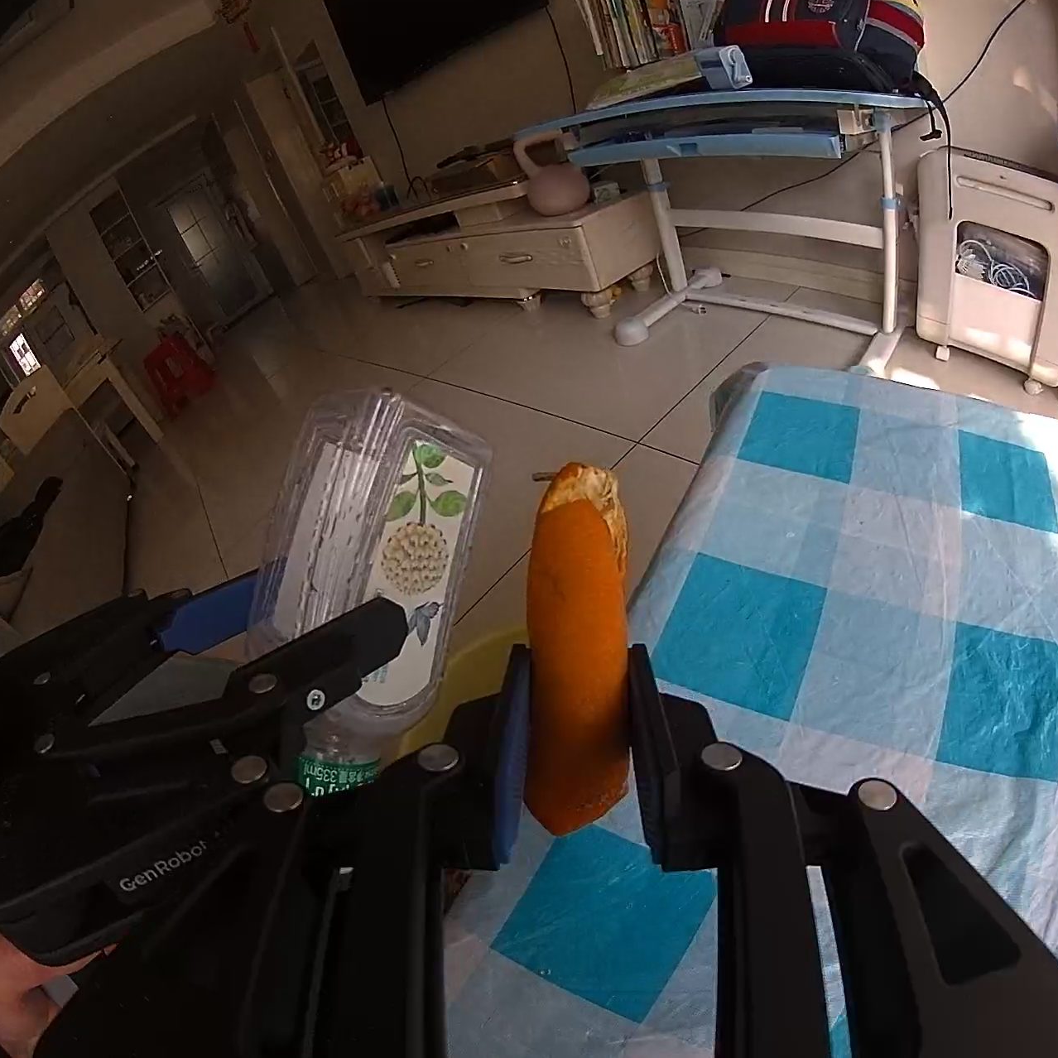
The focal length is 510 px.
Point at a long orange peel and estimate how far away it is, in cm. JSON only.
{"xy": [574, 645], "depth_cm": 10.9}
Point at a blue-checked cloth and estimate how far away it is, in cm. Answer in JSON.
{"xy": [952, 601], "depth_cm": 15.8}
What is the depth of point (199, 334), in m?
3.284
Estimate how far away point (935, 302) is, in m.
0.772
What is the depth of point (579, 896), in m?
0.132
